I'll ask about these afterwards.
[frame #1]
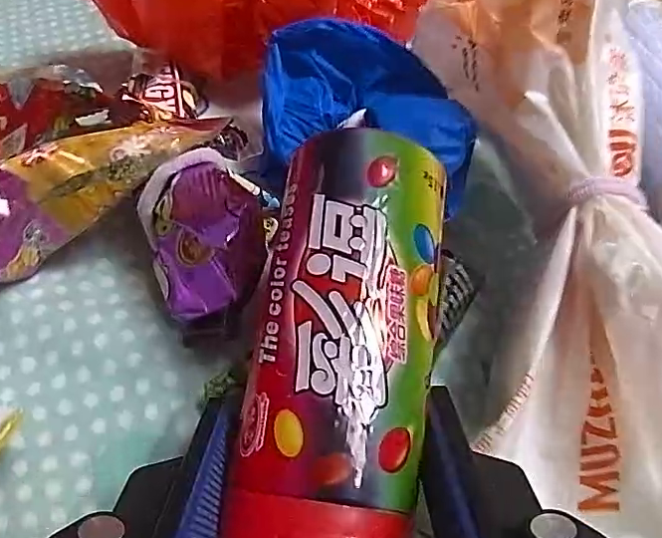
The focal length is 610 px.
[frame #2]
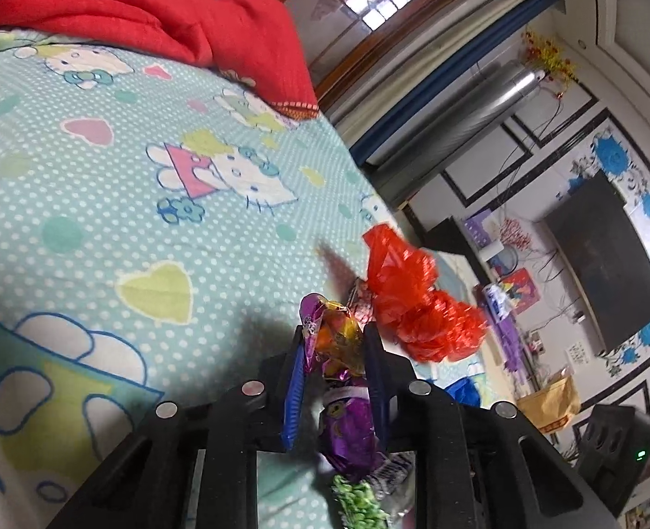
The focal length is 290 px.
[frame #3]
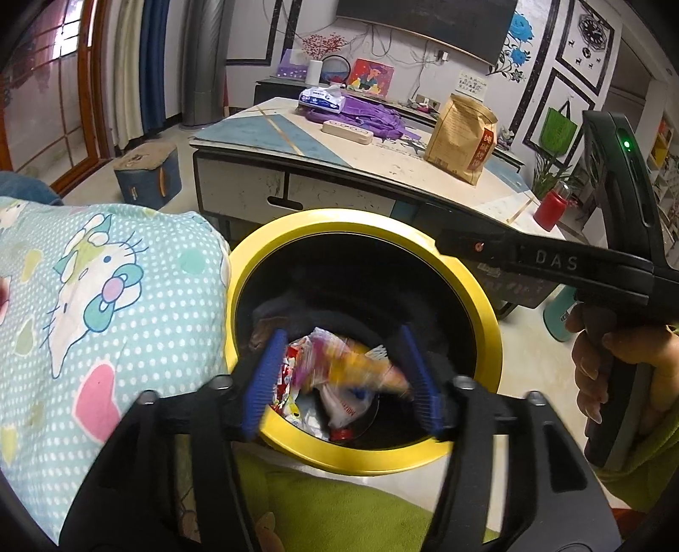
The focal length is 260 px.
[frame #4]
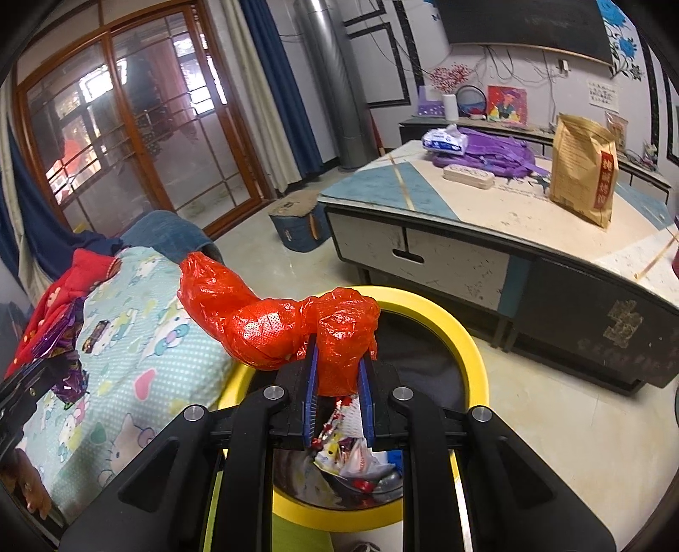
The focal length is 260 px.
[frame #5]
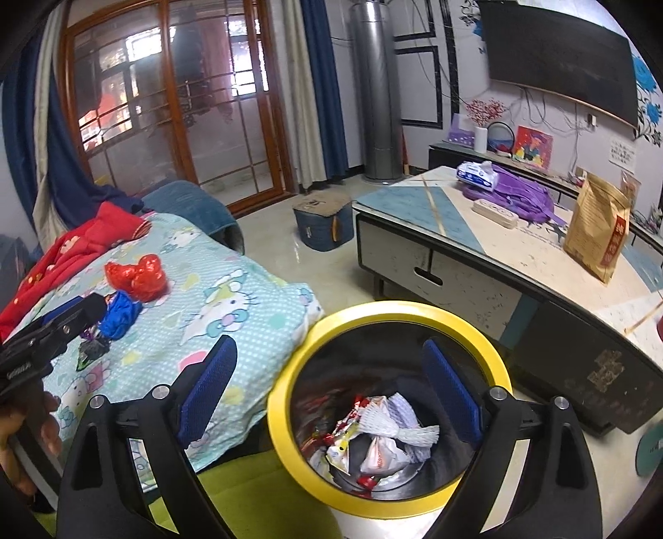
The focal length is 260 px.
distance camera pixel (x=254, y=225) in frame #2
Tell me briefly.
Around 18.2 cm.

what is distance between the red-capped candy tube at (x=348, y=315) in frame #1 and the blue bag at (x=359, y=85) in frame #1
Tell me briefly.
Straight line: 8.1 cm.

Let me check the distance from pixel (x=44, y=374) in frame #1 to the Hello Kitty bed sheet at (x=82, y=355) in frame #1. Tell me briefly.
Roughly 1.0 cm.

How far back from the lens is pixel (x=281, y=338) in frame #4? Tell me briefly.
Around 11.1 cm.

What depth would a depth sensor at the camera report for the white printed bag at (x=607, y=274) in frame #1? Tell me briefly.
It's about 12.1 cm away.

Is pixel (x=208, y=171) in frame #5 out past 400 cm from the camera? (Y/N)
N

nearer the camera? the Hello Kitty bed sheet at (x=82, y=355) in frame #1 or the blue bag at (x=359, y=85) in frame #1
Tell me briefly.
The Hello Kitty bed sheet, by the look of it.

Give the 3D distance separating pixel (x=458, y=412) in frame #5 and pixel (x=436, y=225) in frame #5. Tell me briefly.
Just about 68.5 cm.

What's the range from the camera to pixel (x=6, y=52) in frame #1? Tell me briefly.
The depth is 21.4 cm.

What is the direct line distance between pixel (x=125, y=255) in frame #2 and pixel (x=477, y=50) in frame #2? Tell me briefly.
Roughly 232.3 cm.

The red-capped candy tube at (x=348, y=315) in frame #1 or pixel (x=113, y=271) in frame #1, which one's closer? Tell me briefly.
The red-capped candy tube at (x=348, y=315) in frame #1 is in front.

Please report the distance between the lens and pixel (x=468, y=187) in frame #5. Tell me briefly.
Depth: 81.6 cm.

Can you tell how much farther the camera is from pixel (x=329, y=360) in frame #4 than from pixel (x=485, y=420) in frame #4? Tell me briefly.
Just about 3.8 cm.

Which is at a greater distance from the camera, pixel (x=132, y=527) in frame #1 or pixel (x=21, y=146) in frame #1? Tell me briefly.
Pixel (x=21, y=146) in frame #1 is the more distant one.

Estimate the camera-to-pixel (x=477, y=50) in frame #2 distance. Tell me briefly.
It's about 139.3 cm away.

